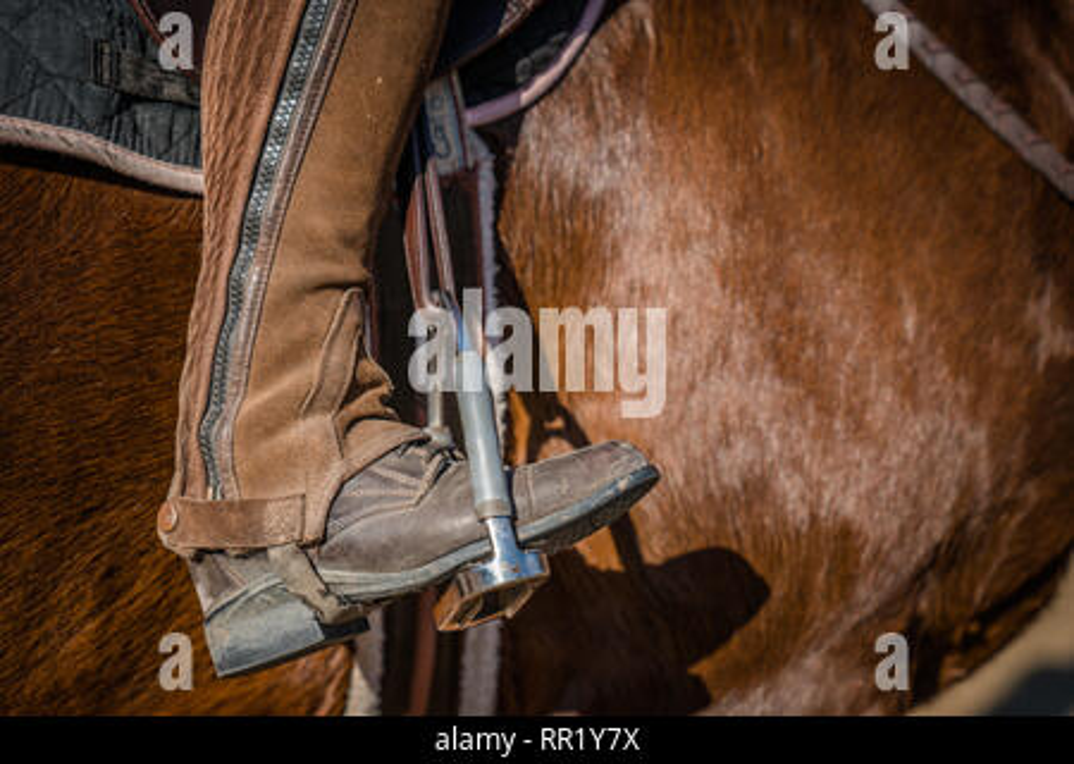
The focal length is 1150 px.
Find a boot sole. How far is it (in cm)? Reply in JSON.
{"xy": [301, 629], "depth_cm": 65.3}
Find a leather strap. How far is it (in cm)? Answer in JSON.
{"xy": [230, 524], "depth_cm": 63.5}
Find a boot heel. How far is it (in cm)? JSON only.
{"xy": [270, 631], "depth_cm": 65.2}
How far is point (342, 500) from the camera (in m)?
0.64
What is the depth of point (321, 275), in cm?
64.2
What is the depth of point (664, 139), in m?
0.78
